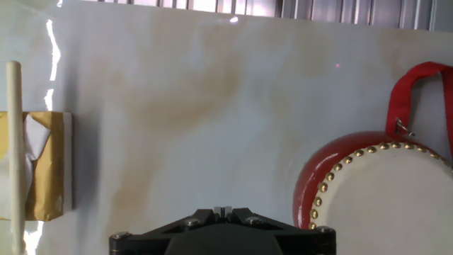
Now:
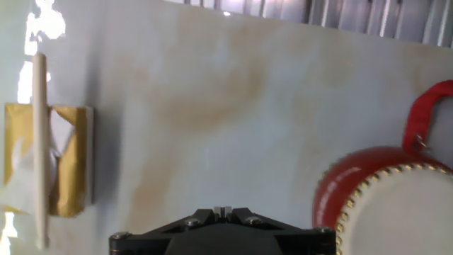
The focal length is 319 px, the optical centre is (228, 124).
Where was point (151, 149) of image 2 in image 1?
[130, 152]
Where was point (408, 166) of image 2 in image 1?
[382, 146]
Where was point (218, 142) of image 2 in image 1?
[196, 141]
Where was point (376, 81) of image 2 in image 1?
[353, 70]
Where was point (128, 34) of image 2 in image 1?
[103, 40]
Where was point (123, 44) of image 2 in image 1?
[99, 49]
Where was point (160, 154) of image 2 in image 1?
[139, 156]
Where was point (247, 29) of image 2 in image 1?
[218, 26]
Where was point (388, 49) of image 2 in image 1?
[362, 37]
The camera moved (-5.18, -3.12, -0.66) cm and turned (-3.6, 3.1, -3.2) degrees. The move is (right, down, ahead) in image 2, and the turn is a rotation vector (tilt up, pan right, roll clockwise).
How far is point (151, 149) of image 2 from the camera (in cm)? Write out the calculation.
In image 1: (130, 152)
Lens distortion: small
Corrected for the turn = (130, 152) rotated by (3.6, -3.1, 3.2) degrees = (110, 126)
Shift in x = 110 - 151 = -41 px
Pixels from centre = 110 - 228 = -118 px
Depth = (focal length · move right - pixels from centre · move ahead) / shift = (319 · (-5.18) - (-118) · (-0.66)) / (-41) = (-1652.42 - 77.88) / (-41) = -1730.3 / (-41) = 42.2 cm
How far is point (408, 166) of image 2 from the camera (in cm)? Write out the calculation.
In image 1: (382, 146)
Lens distortion: small
Corrected for the turn = (382, 146) rotated by (3.6, -3.1, 3.2) degrees = (360, 133)
Shift in x = 360 - 408 = -48 px
Pixels from centre = 360 - 228 = 132 px
Depth = (focal length · move right - pixels from centre · move ahead) / shift = (319 · (-5.18) - 132 · (-0.66)) / (-48) = (-1652.42 - (-87.12)) / (-48) = -1565.3 / (-48) = 32.6 cm
